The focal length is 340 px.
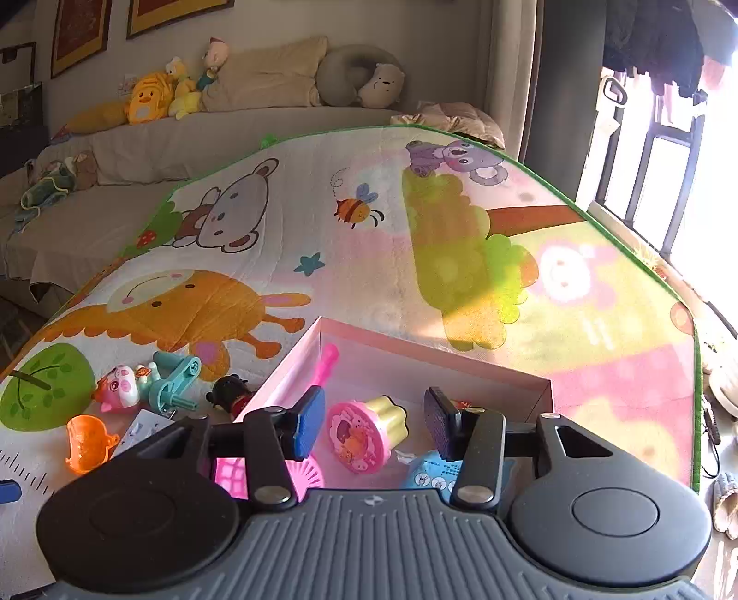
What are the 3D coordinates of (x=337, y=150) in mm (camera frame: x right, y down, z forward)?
(-65, -277, 547)

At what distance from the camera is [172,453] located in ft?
0.226

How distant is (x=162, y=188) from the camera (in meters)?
1.051

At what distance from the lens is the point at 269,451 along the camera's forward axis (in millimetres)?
71

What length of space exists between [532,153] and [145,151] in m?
1.484

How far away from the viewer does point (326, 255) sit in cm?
48.7

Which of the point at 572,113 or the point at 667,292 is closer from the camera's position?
the point at 667,292

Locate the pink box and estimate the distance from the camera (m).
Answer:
[529, 380], 0.240 m

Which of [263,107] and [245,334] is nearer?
[245,334]

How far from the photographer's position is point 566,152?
2.735 ft

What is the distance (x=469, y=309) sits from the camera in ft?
1.269

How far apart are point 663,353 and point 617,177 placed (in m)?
3.370

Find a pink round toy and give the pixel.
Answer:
(306,475)

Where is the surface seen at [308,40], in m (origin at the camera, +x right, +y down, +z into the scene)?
(-0.251, -1.020, 0.984)

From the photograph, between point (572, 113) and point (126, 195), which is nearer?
point (572, 113)

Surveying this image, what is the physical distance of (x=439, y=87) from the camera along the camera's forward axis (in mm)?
1046

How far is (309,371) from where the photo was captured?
0.926 feet

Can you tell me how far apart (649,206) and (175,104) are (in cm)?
332.3

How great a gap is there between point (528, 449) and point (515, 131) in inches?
30.73
